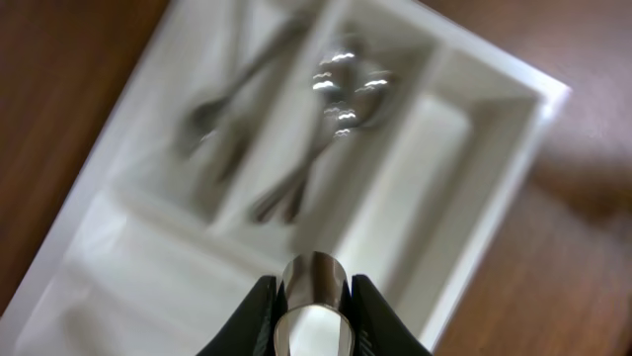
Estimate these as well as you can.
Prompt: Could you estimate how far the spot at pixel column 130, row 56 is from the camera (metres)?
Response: 0.315 metres

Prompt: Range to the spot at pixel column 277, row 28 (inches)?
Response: 12.4 inches

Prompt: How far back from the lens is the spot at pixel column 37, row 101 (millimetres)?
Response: 313 millimetres

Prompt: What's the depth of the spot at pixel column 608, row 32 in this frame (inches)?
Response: 13.0 inches

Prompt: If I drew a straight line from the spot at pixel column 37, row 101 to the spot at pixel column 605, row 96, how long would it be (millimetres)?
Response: 576 millimetres

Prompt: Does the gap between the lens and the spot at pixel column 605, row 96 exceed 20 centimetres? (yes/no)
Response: yes

